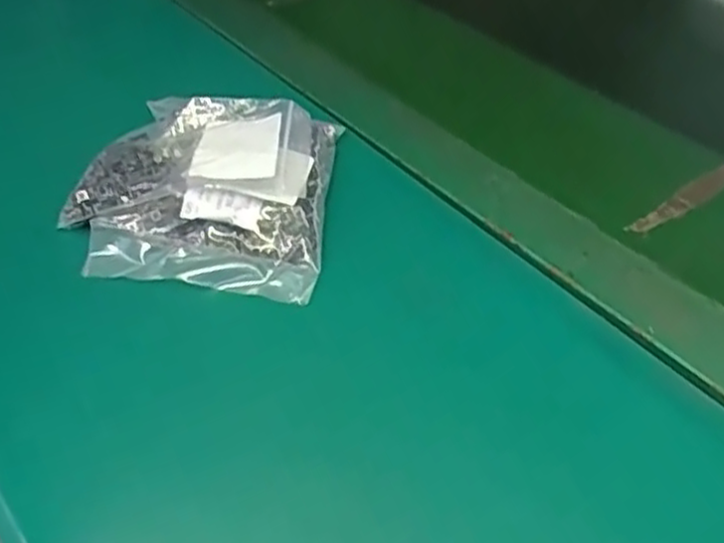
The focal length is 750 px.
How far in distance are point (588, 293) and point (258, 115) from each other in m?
0.23

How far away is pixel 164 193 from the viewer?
1.426ft

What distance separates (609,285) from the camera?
16.58 inches

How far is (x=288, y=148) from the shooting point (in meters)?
0.46

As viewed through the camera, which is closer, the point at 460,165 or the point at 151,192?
the point at 151,192

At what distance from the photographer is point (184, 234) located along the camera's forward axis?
43.1 centimetres

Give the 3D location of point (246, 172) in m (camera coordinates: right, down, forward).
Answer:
(-0.068, -0.058, 0.441)

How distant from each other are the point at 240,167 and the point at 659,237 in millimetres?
265

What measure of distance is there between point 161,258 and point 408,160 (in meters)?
0.18

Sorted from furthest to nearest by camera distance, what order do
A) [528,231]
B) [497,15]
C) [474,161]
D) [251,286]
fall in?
1. [497,15]
2. [474,161]
3. [528,231]
4. [251,286]

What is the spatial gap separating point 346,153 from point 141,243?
0.15 m

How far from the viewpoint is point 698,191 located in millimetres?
500

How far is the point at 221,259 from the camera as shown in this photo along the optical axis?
1.393 ft

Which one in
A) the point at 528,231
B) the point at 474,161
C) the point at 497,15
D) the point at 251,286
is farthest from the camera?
the point at 497,15

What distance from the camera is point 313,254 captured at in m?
0.43

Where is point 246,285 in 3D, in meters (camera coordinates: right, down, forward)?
(-0.065, 0.008, 0.419)

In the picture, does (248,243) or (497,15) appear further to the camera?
(497,15)

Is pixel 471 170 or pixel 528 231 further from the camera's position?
pixel 471 170

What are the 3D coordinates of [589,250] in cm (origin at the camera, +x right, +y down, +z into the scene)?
(13.6, -1.3, 44.7)

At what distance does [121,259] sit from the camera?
42.1cm

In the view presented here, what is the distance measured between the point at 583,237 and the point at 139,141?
0.924 feet

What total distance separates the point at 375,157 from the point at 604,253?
0.532ft

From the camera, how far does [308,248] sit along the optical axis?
16.86 inches
